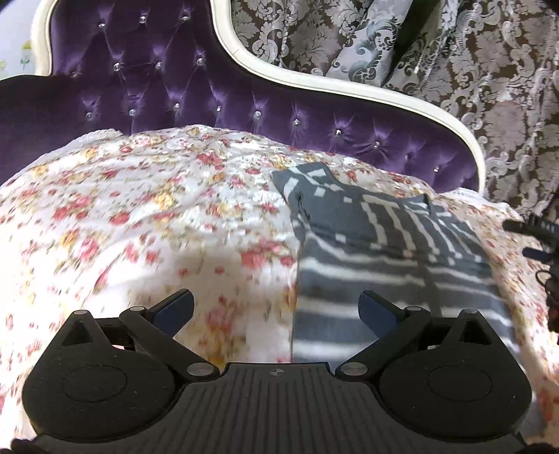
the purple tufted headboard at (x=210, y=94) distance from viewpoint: 51 centimetres
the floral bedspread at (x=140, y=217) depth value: 25 centimetres
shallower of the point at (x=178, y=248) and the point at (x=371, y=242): the point at (x=178, y=248)
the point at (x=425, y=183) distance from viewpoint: 54 centimetres
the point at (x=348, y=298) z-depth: 22 centimetres
